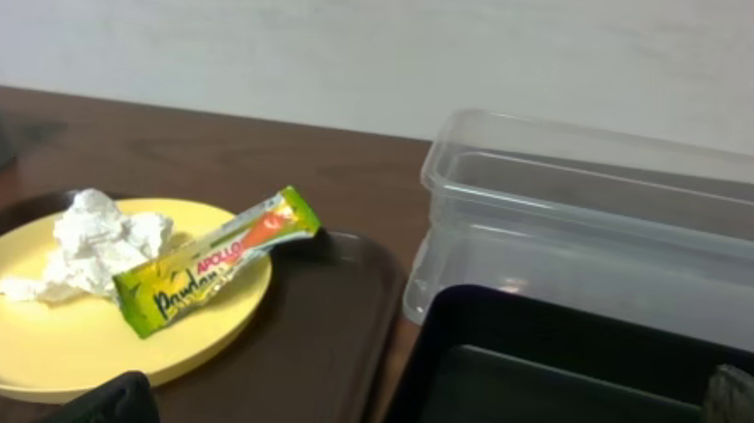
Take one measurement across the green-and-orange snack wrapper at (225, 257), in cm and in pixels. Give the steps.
Real size: about 13.2 cm
Endpoints: (121, 311), (313, 212)
Size in the image = sqrt((313 - 121)^2 + (311 - 212)^2) = 216 px
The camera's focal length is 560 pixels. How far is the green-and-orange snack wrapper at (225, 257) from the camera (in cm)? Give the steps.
Depth = focal length * real size / size in the image = 560 * 13.2 / 216 = 34.2 cm
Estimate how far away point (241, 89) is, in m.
0.62
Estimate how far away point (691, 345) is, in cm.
30.5
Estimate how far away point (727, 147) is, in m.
0.60
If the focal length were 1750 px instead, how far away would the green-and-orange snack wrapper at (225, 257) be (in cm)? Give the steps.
Depth = focal length * real size / size in the image = 1750 * 13.2 / 216 = 106.9 cm
